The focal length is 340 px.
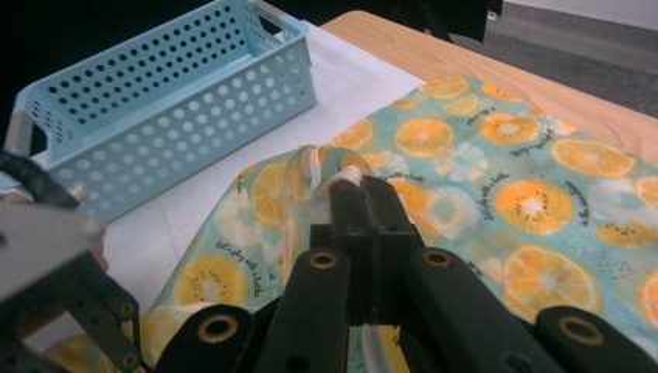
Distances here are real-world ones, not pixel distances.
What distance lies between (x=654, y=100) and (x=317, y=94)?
127.0 centimetres

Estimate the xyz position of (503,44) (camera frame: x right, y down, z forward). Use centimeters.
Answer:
(76.9, -62.3, 146.0)

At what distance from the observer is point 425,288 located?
64 millimetres

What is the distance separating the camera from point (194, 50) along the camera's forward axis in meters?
0.46

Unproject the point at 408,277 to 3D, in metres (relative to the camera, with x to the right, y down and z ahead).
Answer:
(0.017, 0.019, 0.071)

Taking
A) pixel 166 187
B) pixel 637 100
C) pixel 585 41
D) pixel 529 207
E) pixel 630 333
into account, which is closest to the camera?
pixel 630 333

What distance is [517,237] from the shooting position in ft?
0.73

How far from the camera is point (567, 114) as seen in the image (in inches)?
12.27

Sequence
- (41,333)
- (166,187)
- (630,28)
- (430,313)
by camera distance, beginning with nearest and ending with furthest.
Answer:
(430,313), (41,333), (166,187), (630,28)

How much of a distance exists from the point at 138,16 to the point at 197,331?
1043 mm

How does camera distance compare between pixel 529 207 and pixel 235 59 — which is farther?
pixel 235 59

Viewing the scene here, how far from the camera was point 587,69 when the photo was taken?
1.24 meters

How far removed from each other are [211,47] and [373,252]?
18.58 inches

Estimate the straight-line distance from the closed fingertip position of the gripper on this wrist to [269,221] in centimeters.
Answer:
14.7

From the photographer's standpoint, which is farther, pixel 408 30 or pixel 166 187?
pixel 408 30

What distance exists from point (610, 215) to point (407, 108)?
0.594 feet

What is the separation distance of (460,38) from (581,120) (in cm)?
135.0

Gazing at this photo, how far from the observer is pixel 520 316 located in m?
0.20

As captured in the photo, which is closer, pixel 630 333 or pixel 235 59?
pixel 630 333

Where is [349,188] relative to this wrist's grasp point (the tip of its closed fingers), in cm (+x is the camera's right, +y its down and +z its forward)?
(-0.2, -0.8, 0.0)

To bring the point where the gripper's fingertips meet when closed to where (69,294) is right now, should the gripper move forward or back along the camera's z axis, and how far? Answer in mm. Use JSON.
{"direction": "forward", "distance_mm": 36}

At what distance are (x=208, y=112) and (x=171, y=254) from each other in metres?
0.13

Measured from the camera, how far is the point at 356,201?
0.10 m

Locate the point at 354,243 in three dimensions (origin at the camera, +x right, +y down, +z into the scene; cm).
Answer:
(0.7, 1.4, 8.1)

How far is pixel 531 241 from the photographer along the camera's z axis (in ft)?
0.72

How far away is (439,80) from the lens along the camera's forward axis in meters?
0.35

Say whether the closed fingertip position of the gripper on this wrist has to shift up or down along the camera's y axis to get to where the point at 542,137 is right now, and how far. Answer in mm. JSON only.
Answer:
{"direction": "up", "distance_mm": 48}
